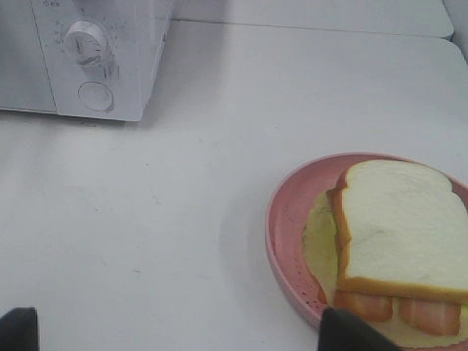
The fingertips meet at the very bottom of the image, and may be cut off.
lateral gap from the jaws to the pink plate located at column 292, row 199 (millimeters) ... right 111
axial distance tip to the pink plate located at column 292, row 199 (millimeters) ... 325
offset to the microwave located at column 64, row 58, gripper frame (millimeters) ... left 103, up 46, forward 396
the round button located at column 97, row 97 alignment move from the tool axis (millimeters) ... left 78, up 7
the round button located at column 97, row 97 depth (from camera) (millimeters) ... 503
